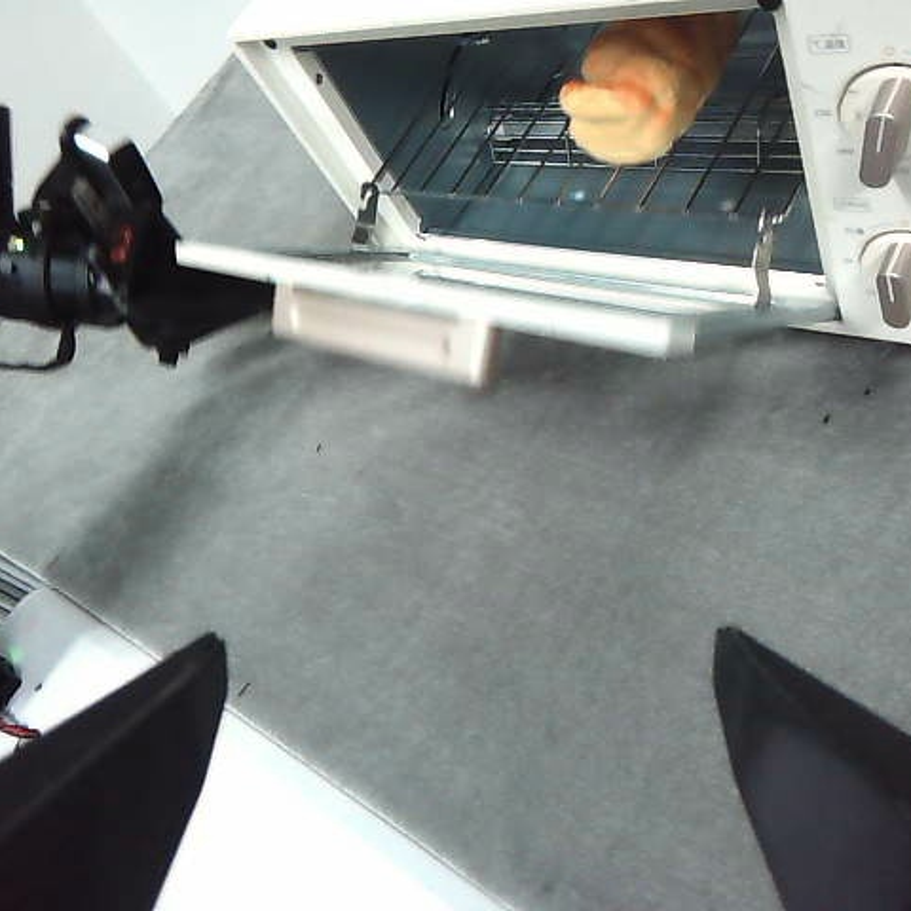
the bread lateral side relative to the gripper = right
remaining gripper advance to the oven (m) = 0.230
the oven left or right of hand = right
fingertips to the bread along approach axis (m) = 0.293
